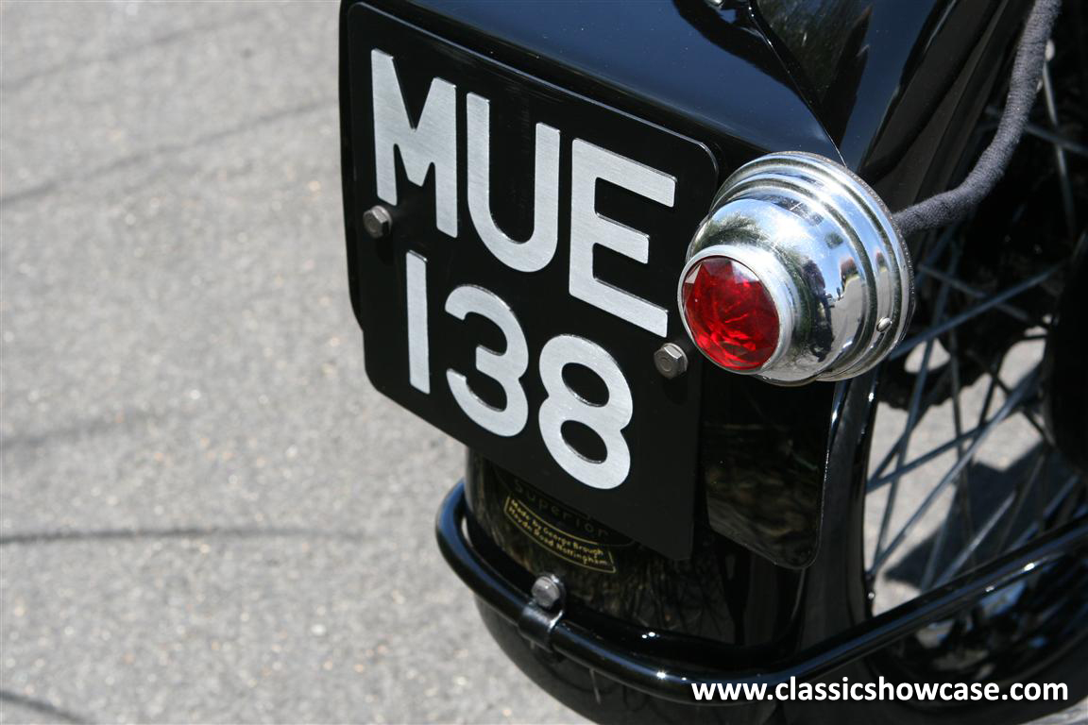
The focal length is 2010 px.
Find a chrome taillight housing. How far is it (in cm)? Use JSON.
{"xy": [796, 274], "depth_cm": 66.6}
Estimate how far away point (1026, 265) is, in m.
0.996
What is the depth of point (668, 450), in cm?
77.5
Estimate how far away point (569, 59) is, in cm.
74.6
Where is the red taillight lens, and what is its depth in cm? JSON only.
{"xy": [730, 313], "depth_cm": 68.6}
